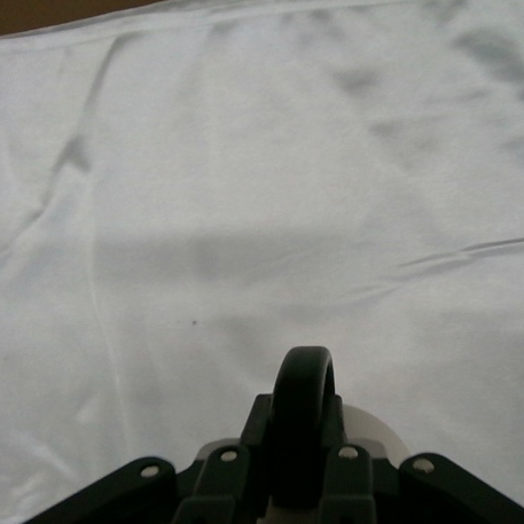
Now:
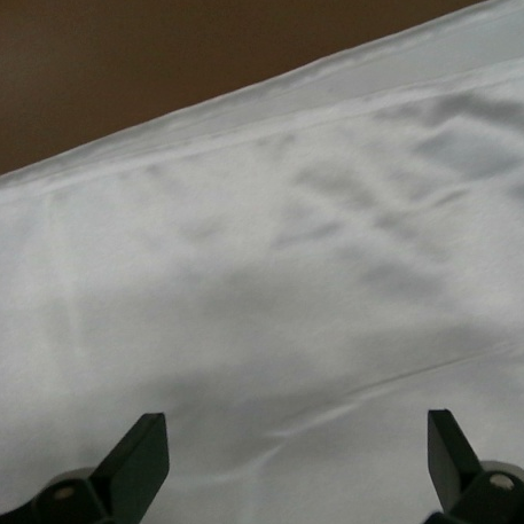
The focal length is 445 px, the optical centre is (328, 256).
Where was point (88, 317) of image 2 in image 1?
[232, 146]
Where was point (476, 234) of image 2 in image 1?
out of view
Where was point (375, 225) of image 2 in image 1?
[522, 97]
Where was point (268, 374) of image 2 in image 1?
[394, 221]
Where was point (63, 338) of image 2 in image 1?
[205, 164]
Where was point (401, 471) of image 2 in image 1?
[498, 323]
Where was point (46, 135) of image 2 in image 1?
out of view
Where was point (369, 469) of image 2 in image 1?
[469, 317]
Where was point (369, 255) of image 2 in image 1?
[511, 124]
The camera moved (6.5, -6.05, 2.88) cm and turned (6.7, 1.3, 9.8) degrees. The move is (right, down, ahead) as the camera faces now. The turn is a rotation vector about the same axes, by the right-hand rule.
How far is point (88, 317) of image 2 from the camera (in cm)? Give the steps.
Same point in image 1: (232, 146)
Lens distortion: small
With the camera's turn undone = (232, 146) rotated by (-6.7, -1.3, -9.8) degrees = (211, 218)
Parallax in x = 211 - 88 = 123 px
Pixels from centre = 211 - 328 = -117 px
Depth = (focal length × move right - pixels from centre × move ahead) / parallax = (445 × 6.5 - (-117) × 2.88) / 123 = (2892.5 - (-336.96)) / 123 = 3229.46 / 123 = 26.3 cm
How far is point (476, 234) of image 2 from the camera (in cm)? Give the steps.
Same point in image 1: out of view, so can't triangulate
Estimated depth ≈ 22.3 cm
